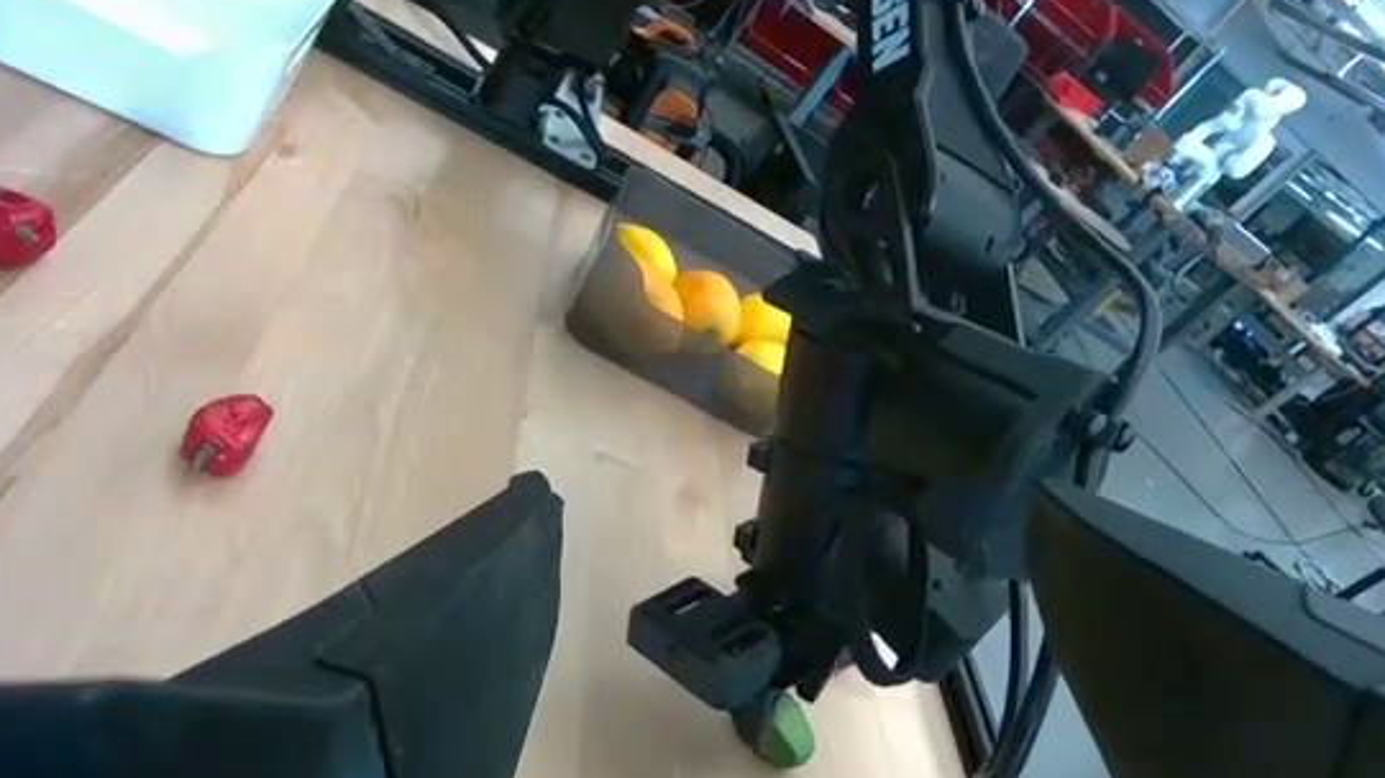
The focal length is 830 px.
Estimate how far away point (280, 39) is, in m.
0.485
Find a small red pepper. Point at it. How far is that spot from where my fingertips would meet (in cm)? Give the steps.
Where the fingertips would meet: at (798, 509), depth ≈ 10.9 cm
Small red pepper: at (231, 418), depth ≈ 34.2 cm
Forward = object depth − fingertip depth = 34.2 − 10.9 = 23.3 cm
Right of the fingertips ≈ -21.2 cm
Down from the fingertips ≈ 0.2 cm
Distance = √(forward² + right² + down²) = √(23.3² + (-21.2)² + 0.2²) = 31.5 cm
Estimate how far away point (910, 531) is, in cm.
32.7
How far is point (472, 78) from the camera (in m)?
0.708
